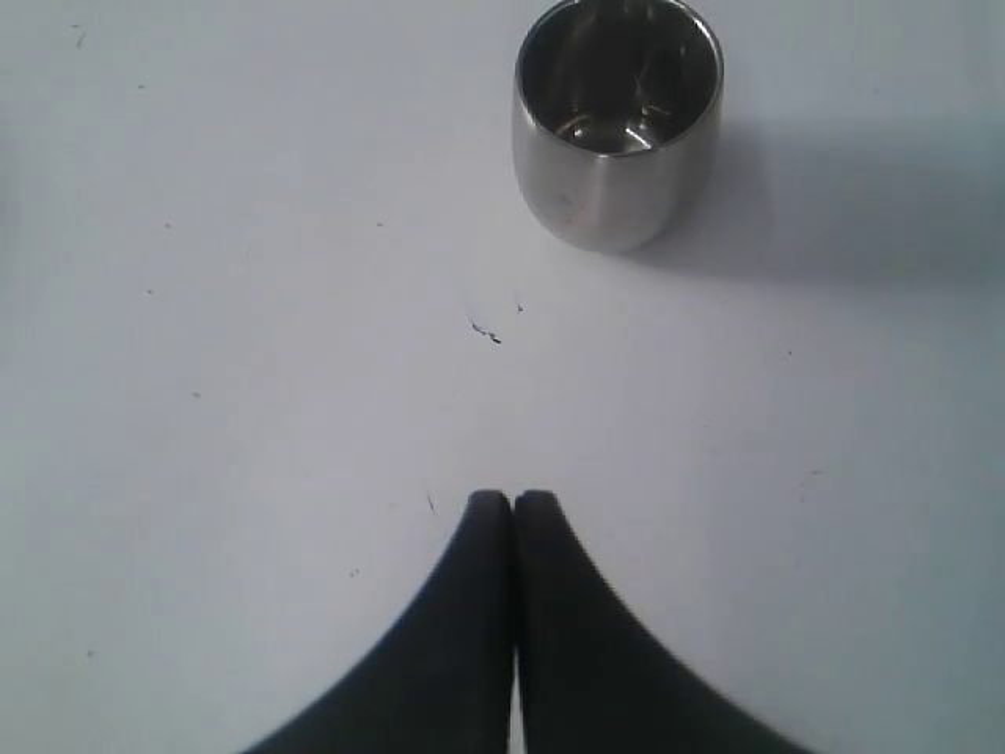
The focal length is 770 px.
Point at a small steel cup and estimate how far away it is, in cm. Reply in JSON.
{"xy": [619, 77], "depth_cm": 29.9}
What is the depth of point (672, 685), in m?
0.069
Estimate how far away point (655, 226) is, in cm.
28.5
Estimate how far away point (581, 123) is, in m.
0.319
